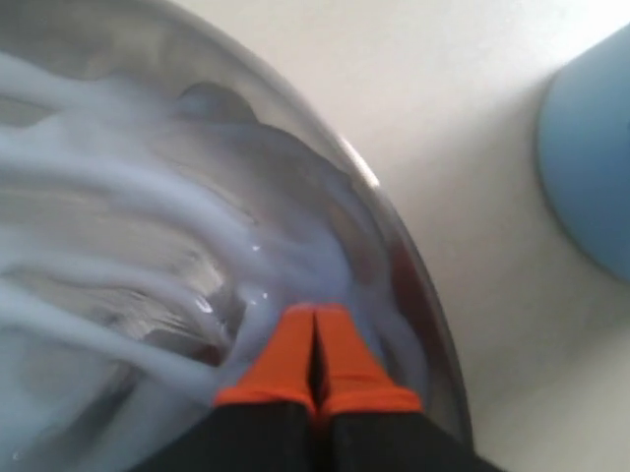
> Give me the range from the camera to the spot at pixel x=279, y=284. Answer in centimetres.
13.1 cm
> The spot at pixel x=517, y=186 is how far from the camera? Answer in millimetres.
154 mm
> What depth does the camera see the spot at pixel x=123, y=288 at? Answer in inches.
4.9 in
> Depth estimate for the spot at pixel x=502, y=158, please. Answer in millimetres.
155 mm
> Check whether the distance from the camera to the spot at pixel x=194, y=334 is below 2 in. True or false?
false
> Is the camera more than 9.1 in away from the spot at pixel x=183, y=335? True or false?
false
